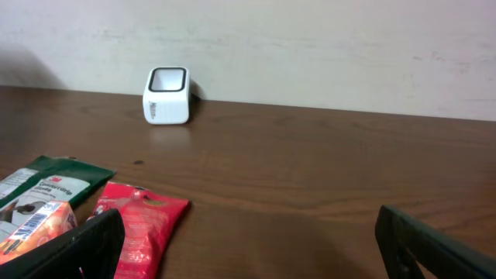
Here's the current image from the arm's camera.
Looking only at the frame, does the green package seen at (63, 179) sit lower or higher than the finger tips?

higher

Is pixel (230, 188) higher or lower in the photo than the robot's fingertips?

higher

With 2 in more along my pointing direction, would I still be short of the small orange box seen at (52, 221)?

yes

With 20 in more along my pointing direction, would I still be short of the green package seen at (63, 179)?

no

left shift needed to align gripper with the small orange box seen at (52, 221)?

yes

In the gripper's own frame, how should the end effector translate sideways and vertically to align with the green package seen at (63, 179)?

25 cm to the left; 12 cm down

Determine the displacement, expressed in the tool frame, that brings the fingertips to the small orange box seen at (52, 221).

18 cm to the left; 10 cm down; 11 cm forward

